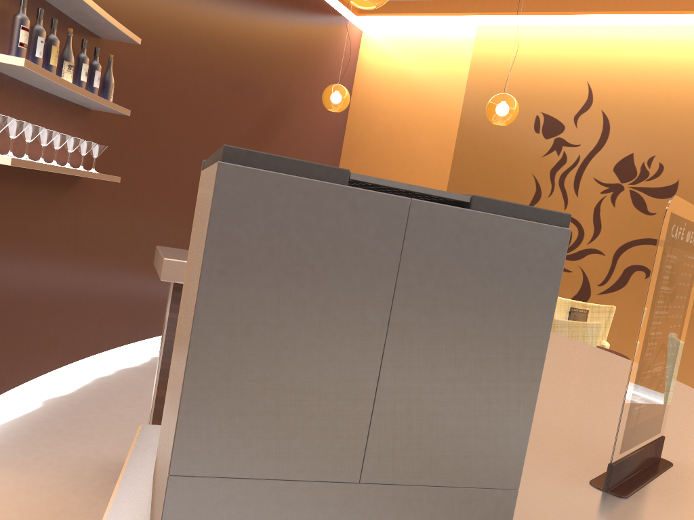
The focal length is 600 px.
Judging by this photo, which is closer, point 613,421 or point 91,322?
point 613,421

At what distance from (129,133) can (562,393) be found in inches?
149

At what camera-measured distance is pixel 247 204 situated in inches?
15.4

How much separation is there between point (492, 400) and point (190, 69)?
500cm

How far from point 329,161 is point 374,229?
7.31 m

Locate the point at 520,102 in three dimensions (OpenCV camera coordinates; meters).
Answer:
(1.96, -1.77, 6.76)

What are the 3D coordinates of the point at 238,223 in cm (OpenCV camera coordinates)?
(-7, -2, 39)

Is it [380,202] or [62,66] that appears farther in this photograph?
[62,66]

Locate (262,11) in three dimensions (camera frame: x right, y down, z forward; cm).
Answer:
(-82, -242, 585)

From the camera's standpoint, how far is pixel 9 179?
10.1 feet

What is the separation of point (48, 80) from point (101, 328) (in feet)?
6.90

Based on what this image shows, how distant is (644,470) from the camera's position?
0.93 metres

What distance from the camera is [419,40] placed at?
24.1 feet

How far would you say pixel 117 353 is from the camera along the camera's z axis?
488 cm

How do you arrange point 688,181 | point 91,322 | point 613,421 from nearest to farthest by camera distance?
point 613,421, point 91,322, point 688,181

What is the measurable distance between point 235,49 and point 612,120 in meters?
3.92

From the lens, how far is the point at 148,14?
425cm

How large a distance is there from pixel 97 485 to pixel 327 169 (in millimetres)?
2833

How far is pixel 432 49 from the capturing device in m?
7.28

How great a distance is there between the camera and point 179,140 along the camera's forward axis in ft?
16.4

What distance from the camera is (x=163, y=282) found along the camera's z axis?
203 inches

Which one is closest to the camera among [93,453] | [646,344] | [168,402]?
[168,402]
